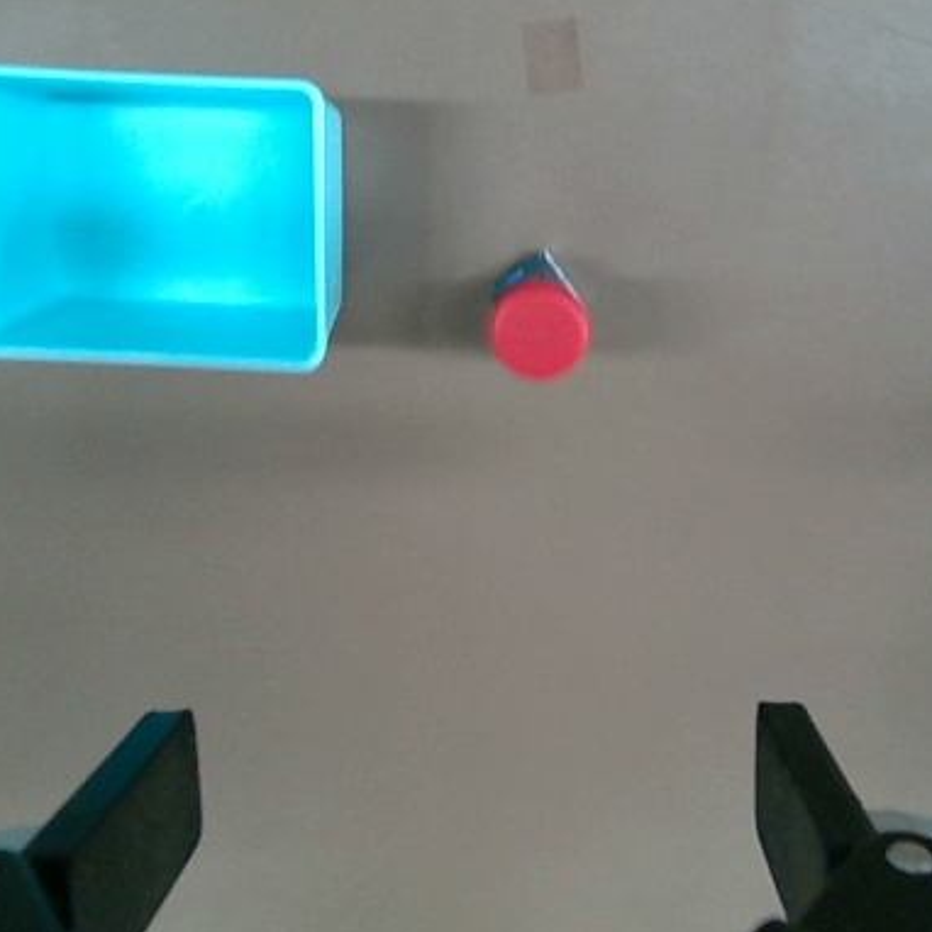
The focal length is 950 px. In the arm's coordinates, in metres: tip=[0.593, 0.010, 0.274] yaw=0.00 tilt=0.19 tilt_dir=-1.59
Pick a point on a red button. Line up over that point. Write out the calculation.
Red button: pixel (540, 333)
Where the gripper would land: (520, 339)
Offset right in the picture ≈ 0.010 m
Offset up in the picture ≈ 0.020 m
Picture right, in the arm's axes = (cos(yaw), sin(yaw)) = (cos(0.00), sin(0.00)) = (1.000, 0.000)
Picture up, in the arm's axes = (-sin(yaw), cos(yaw)) = (0.000, 1.000)
Move = offset right × picture right + offset up × picture up = 0.010 × (1.000, 0.000) + 0.020 × (0.000, 1.000) = (0.010, 0.020) m
New position = tip + move = (0.593, 0.010) + (0.010, 0.020) = (0.603, 0.030) m
Distance to move = √(0.010² + 0.020²) = 0.022 m
Lined up before the move (within 0.02 m)? 0.022 ≥ 0.02, so no
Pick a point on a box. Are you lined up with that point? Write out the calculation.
Box: pixel (145, 328)
Where the gripper would land: (520, 339)
Offset right in the picture ≈ -0.156 m
Offset up in the picture ≈ 0.018 m
Picture right, in the arm's axes = (cos(yaw), sin(yaw)) = (cos(0.00), sin(0.00)) = (1.000, 0.000)
Picture up, in the arm's axes = (-sin(yaw), cos(yaw)) = (0.000, 1.000)
Move = offset right × picture right + offset up × picture up = -0.156 × (1.000, 0.000) + 0.018 × (0.000, 1.000) = (-0.156, 0.018) m
New position = tip + move = (0.593, 0.010) + (-0.156, 0.018) = (0.437, 0.028) m
Distance to move = √((-0.156)² + 0.018²) = 0.157 m
Lined up (within 0.02 m)? 0.157 ≥ 0.02, so no
